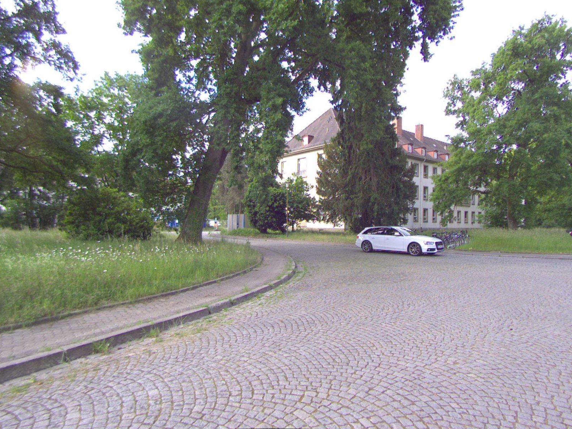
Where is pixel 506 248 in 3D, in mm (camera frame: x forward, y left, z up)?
(20857, -12780, -1893)

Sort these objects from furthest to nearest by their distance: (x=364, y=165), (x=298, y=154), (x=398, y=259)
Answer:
(x=298, y=154) → (x=364, y=165) → (x=398, y=259)

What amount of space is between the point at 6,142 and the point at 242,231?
24.5 meters

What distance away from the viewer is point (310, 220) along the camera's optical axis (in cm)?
5084

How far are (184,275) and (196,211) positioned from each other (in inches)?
421

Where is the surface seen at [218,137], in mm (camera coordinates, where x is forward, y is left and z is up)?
(14439, 2792, 3060)

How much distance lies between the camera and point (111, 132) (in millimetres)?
41470

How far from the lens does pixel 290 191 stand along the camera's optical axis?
38633mm

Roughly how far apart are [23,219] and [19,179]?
1523 cm

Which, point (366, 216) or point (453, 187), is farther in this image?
point (453, 187)

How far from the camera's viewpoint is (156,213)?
70.0ft

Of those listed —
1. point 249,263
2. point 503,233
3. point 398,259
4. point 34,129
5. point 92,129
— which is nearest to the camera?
point 249,263

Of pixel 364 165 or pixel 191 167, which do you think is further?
pixel 364 165

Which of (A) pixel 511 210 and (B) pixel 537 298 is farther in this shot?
(A) pixel 511 210

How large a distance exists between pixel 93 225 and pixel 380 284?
64.6ft

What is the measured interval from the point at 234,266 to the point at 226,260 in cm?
52

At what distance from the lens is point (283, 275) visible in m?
10.2

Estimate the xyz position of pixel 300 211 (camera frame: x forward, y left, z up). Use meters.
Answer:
(40.13, -1.59, 0.38)

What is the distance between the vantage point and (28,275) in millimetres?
5942

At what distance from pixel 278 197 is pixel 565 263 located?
27.0 meters

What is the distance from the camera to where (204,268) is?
31.1 feet

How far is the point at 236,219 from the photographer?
51.3 m

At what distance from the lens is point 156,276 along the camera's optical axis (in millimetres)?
7745
